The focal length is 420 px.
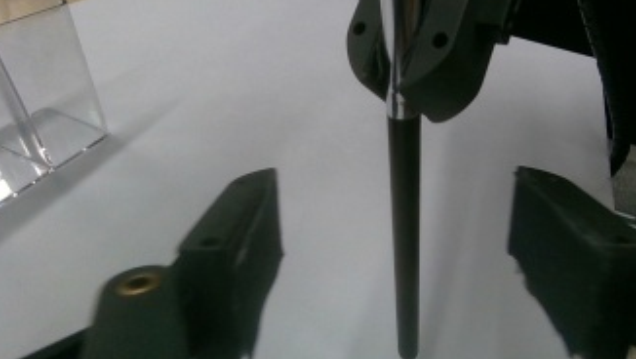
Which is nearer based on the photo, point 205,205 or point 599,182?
point 205,205

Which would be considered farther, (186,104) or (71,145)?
(186,104)

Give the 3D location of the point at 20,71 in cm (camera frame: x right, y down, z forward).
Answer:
(-14.3, -5.2, 21.4)

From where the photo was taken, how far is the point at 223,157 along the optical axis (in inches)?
10.76

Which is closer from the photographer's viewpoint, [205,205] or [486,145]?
[205,205]

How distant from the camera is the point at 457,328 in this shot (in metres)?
0.19

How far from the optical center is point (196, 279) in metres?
0.07

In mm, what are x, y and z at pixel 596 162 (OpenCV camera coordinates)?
(203, -12, 291)

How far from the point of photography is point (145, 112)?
301mm

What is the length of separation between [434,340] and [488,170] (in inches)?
5.34

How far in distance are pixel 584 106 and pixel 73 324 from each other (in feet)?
1.28

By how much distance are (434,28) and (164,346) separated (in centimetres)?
6.8

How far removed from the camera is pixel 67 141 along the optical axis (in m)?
0.25

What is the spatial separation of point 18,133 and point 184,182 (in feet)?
0.27

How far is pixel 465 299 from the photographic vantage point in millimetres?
206

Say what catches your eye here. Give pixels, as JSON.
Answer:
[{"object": "black handle", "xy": [404, 231]}, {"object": "clear plastic organiser", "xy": [0, 92]}]

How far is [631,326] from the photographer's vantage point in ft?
0.21

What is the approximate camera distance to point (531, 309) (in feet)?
0.67
